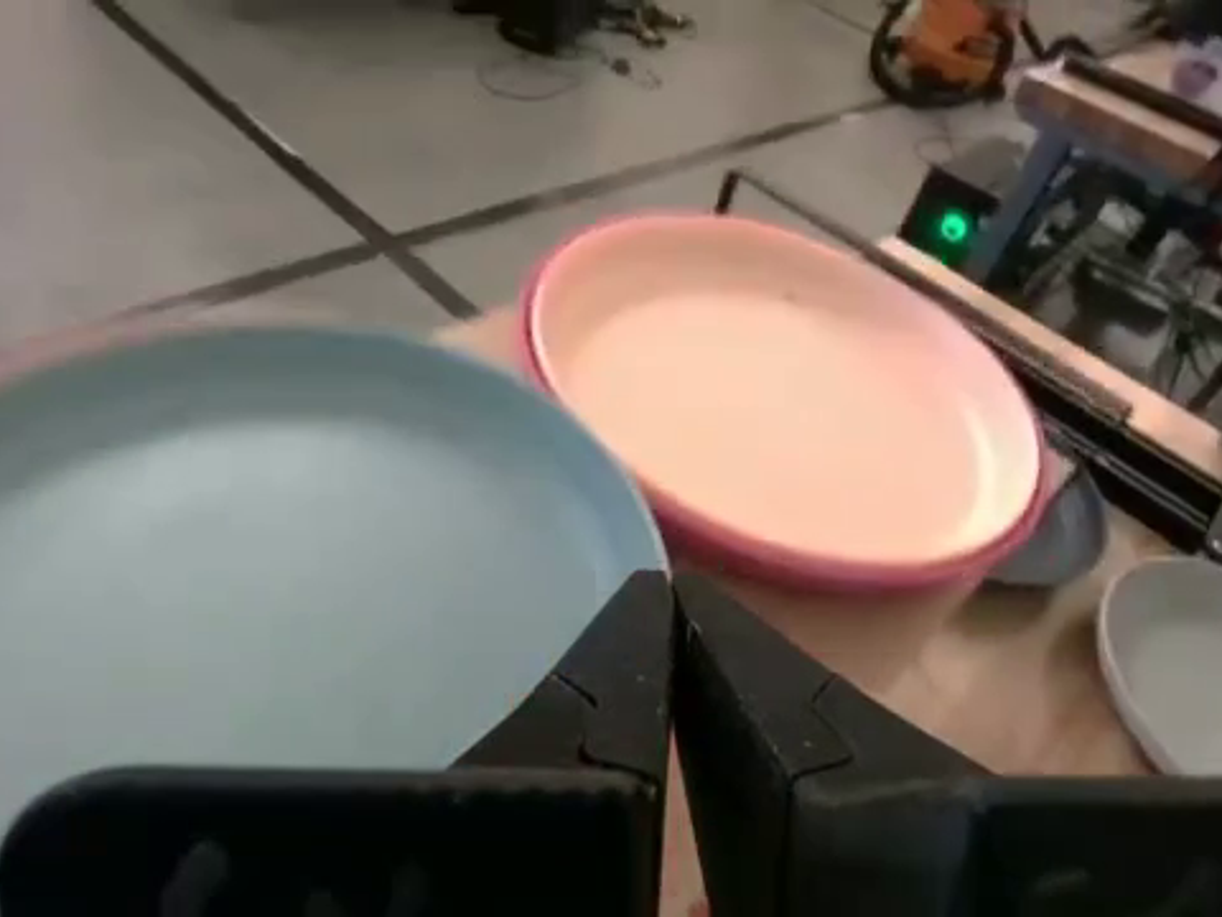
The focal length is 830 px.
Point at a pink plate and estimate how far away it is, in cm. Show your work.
Pixel: (813, 419)
Edge pixels: (528, 295), (1038, 513)
Size in the image = sqrt((1038 - 528)^2 + (513 - 295)^2) = 555 px
Physical size ≈ 18.4 cm
Depth = focal length * physical size / size in the image = 830 * 18.4 / 555 = 27.5 cm
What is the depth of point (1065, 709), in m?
0.439
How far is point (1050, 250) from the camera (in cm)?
226.0
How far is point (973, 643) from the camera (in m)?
0.458
